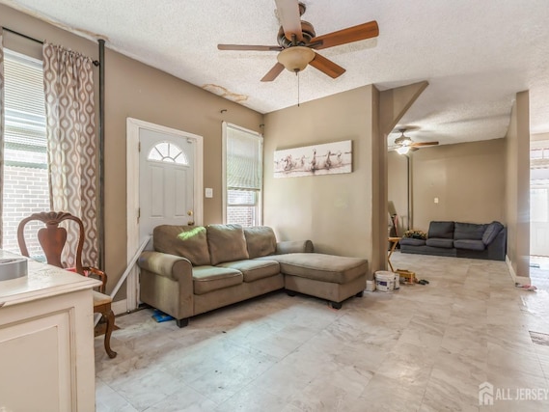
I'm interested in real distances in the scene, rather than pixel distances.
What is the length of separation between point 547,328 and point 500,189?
16.5ft

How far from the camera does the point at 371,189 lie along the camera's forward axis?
3933mm

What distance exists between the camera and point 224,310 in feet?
10.5

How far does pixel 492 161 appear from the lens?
6.81 m

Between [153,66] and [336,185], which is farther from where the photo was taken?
[336,185]

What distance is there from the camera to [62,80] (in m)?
2.67

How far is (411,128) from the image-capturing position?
19.7ft

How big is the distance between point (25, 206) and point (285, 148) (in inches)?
138

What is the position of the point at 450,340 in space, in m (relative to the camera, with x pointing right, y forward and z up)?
(1.53, 2.49, -1.17)

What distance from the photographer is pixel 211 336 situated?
101 inches

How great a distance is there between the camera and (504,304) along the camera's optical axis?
11.2 ft

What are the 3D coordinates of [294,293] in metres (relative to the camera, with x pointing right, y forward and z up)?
(0.27, 3.78, -1.17)

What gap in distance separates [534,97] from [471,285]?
3033 millimetres

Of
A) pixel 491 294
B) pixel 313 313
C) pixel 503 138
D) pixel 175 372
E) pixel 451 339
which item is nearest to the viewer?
pixel 175 372

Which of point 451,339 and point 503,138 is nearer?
point 451,339

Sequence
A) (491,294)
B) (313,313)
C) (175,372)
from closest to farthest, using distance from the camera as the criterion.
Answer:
(175,372), (313,313), (491,294)

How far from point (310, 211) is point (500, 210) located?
17.1 feet

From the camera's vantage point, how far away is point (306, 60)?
90.4 inches

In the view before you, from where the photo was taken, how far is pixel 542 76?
368cm

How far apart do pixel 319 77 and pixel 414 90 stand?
52.7 inches

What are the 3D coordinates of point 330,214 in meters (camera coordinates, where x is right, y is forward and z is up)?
(0.85, 4.33, -0.13)

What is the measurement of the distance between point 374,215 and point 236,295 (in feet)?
7.20

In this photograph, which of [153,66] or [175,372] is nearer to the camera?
[175,372]
